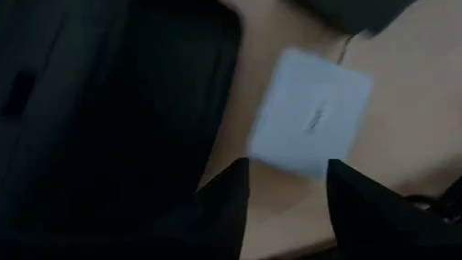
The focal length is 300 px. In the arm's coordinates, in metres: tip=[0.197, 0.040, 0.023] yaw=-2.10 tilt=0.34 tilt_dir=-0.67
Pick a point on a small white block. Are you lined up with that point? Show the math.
Small white block: at (311, 114)
Where the gripper would land: (278, 157)
Error right in the image ≈ 0.015 m
Error up in the image ≈ 0.019 m
Image right, in the arm's axes = (cos(yaw), sin(yaw)) = (cos(-2.10), sin(-2.10)) = (-0.505, -0.863)
Image up, in the arm's axes = (-sin(yaw), cos(yaw)) = (0.863, -0.505)
Move = error right · image right + error up · image up = 0.015 · (-0.505, -0.863) + 0.019 · (0.863, -0.505) = (0.009, -0.023) m
Target = tip + move = (0.197, 0.040) + (0.009, -0.023) = (0.206, 0.017) m
Length of the move = √(0.009² + (-0.023)²) = 0.025 m
Lined up (within 0.02 m)? 0.025 ≥ 0.02, so no
